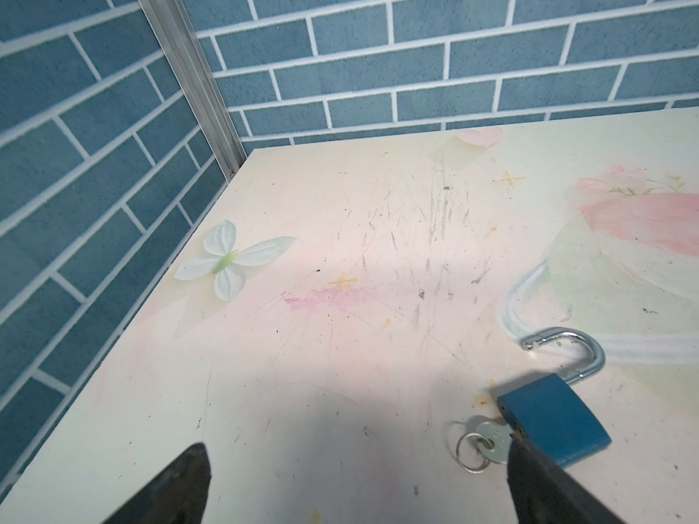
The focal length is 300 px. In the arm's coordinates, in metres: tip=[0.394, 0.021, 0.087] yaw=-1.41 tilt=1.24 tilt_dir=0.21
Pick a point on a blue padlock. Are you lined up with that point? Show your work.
Blue padlock: at (543, 408)
Spot straight below the gripper: (374, 508)
Error right in the image ≈ 0.091 m
Error up in the image ≈ 0.034 m
Image right, in the arm's axes = (cos(yaw), sin(yaw)) = (cos(-1.41), sin(-1.41)) = (0.160, -0.987)
Image up, in the arm's axes = (-sin(yaw), cos(yaw)) = (0.987, 0.160)
Move = error right × image right + error up × image up = 0.091 × (0.160, -0.987) + 0.034 × (0.987, 0.160) = (0.048, -0.084) m
Target = tip + move = (0.394, 0.021) + (0.048, -0.084) = (0.442, -0.063) m
Distance to move = √(0.048² + (-0.084)²) = 0.097 m
Lined up (within 0.02 m)? 0.097 ≥ 0.02, so no
